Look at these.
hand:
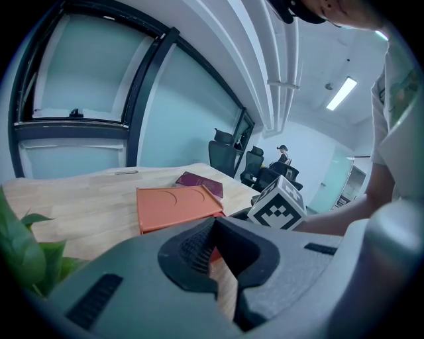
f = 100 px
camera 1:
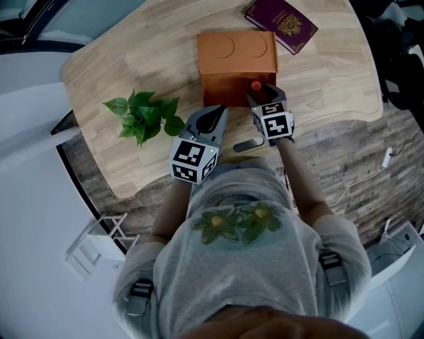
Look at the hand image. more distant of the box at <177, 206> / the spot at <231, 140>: The spot at <231, 140>
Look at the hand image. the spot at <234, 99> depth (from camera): 1441 mm
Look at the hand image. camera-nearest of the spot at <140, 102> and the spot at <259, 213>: The spot at <259, 213>
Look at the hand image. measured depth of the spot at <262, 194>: 164 mm
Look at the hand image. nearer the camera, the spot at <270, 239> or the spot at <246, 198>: The spot at <270, 239>
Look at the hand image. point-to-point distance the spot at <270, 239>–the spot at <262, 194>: 116 mm
